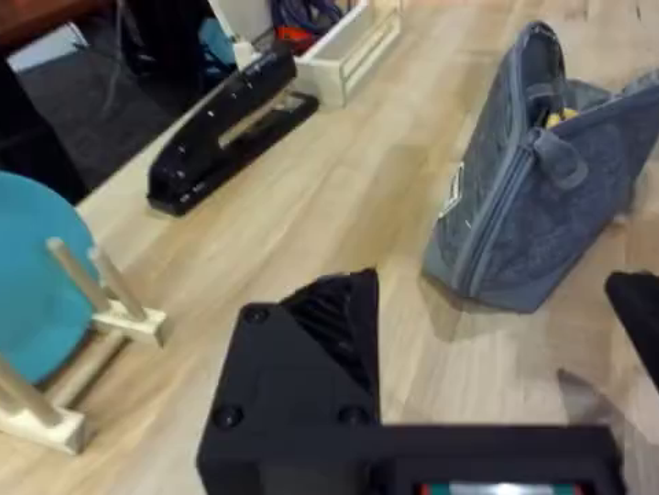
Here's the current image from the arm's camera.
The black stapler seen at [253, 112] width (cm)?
about 5.7cm
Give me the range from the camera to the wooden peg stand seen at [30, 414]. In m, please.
about 0.245m
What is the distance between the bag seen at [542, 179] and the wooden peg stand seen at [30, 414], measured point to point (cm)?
about 28.5cm
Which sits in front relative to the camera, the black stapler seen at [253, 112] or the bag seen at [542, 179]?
the bag
